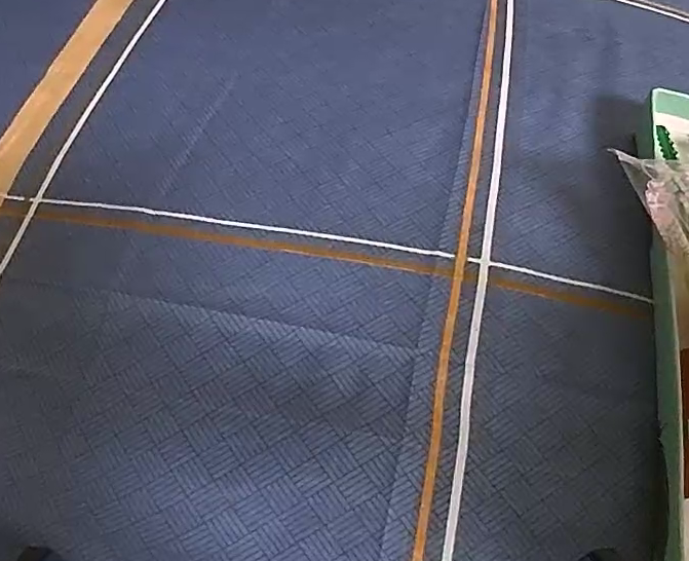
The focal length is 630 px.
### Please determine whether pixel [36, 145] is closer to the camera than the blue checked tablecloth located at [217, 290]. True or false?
false

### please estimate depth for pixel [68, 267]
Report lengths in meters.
Pixel [68, 267] sits 0.249 m from the camera.

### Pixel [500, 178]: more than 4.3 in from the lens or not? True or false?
true

